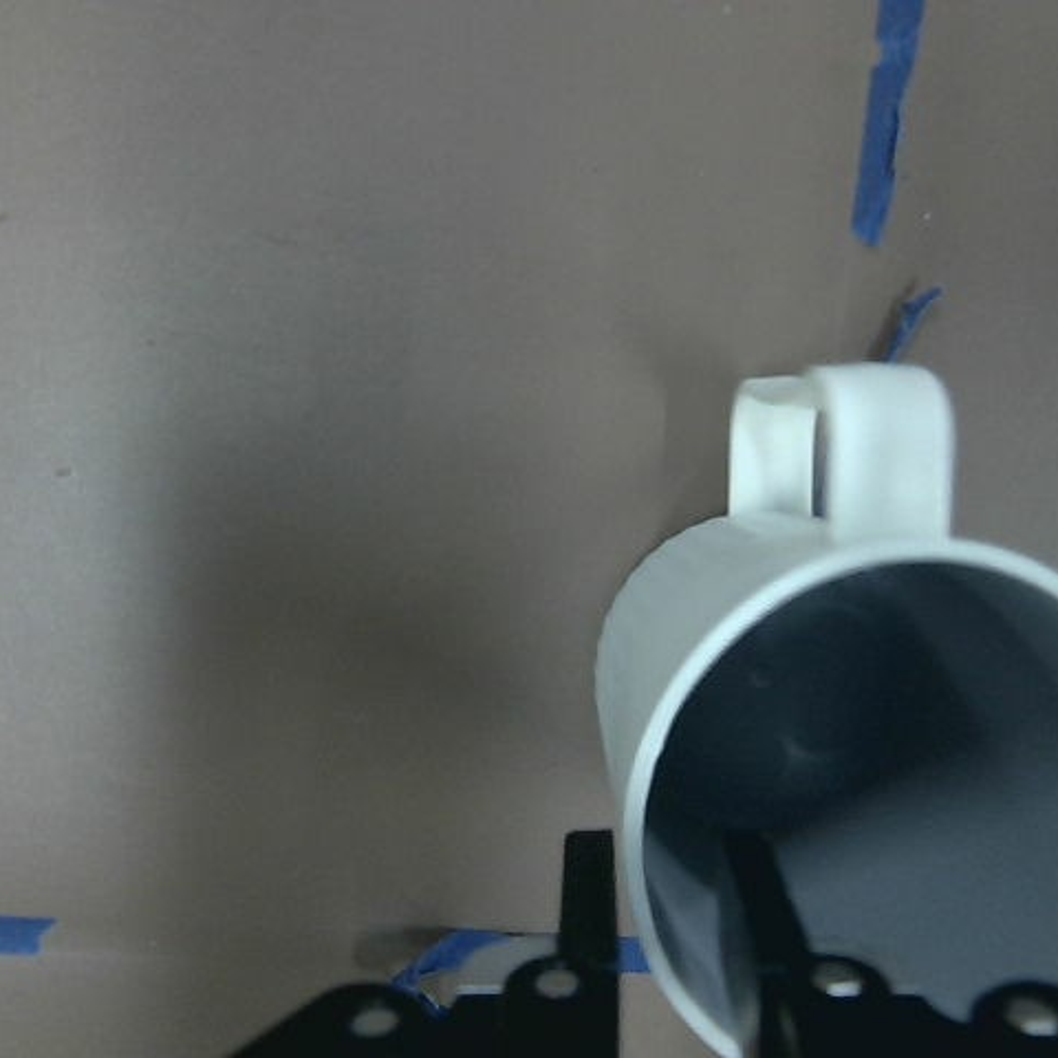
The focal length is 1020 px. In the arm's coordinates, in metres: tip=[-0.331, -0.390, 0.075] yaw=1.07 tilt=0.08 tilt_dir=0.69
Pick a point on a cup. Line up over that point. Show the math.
Cup: at (836, 677)
Where the gripper would land: (664, 899)
Gap right in the picture ≈ 0.047 m
Gap up in the picture ≈ 0.017 m
Picture right, in the arm's axes = (cos(yaw), sin(yaw)) = (cos(1.07), sin(1.07)) = (0.480, 0.877)
Picture up, in the arm's axes = (-sin(yaw), cos(yaw)) = (-0.877, 0.480)
Move = gap right * picture right + gap up * picture up = 0.047 * (0.480, 0.877) + 0.017 * (-0.877, 0.480) = (0.008, 0.049) m
New position = tip + move = (-0.331, -0.390) + (0.008, 0.049) = (-0.323, -0.341) m
Distance to move = sqrt(0.008^2 + 0.049^2) = 0.050 m
Lined up already (within 0.02 m)? 0.050 >= 0.02, so no
